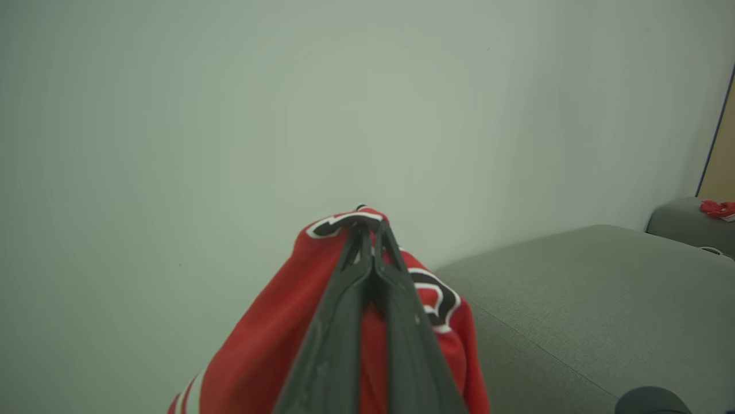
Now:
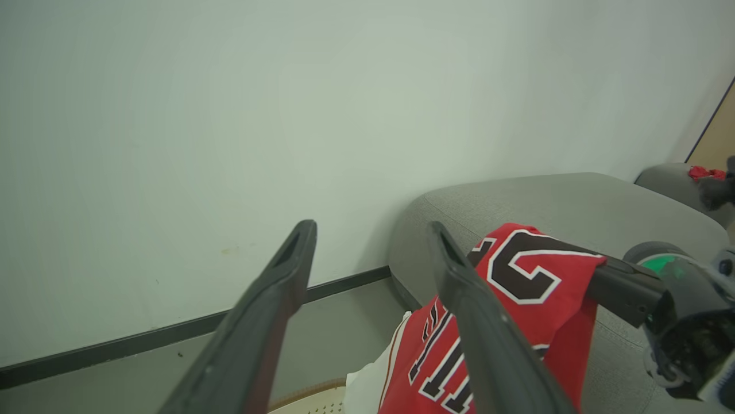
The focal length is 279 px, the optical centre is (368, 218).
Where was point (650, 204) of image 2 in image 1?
[662, 256]
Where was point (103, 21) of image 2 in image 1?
[160, 174]
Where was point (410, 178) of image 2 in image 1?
[421, 258]
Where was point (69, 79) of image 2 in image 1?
[131, 220]
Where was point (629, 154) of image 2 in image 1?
[634, 199]
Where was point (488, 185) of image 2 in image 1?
[496, 256]
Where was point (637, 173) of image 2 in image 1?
[647, 217]
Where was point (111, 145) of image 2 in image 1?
[161, 267]
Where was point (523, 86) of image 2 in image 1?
[513, 163]
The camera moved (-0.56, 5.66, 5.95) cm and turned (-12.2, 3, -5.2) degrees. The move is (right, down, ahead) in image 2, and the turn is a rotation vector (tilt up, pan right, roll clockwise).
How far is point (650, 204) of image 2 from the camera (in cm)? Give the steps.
In image 1: (662, 256)
Lens distortion: too large to triangulate
Depth ≈ 76.1 cm
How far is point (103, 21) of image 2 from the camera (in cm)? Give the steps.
In image 1: (160, 174)
Lens distortion: too large to triangulate
Depth ≈ 30.4 cm
